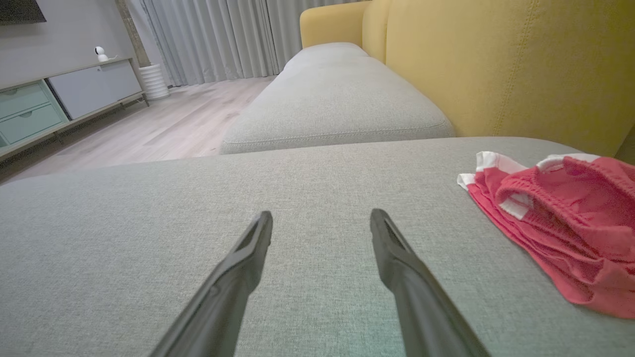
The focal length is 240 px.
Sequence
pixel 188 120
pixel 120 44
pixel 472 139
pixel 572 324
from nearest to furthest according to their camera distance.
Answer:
pixel 572 324
pixel 472 139
pixel 188 120
pixel 120 44

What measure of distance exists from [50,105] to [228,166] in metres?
2.308

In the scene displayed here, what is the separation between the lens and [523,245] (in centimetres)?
18.0

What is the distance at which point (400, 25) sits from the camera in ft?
3.393

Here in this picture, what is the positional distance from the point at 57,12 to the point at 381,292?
3.383m

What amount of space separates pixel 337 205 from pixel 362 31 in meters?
2.598

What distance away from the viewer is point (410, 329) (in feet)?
0.218

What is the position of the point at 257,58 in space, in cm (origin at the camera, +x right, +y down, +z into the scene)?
(-81.9, -190.7, 329.8)

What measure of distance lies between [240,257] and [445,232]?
6.92 inches

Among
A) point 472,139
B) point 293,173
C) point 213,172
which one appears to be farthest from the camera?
point 472,139

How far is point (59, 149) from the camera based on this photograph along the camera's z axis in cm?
178.3

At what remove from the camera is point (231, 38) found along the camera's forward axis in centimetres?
318.2

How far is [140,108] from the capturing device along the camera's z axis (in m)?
2.576

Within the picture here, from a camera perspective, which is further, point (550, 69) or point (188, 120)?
point (188, 120)

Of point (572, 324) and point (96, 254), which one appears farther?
point (96, 254)

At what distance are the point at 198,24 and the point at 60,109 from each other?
2.141 metres

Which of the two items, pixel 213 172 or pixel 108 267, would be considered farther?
pixel 213 172

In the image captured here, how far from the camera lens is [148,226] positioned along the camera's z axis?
0.787ft

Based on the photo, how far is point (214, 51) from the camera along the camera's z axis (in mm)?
3272

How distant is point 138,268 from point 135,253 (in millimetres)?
23

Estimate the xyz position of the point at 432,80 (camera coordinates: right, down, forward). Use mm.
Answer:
(335, -345, 709)

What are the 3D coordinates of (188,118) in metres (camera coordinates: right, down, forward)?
(-1.080, -0.665, 2.027)

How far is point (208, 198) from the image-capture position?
27.0cm
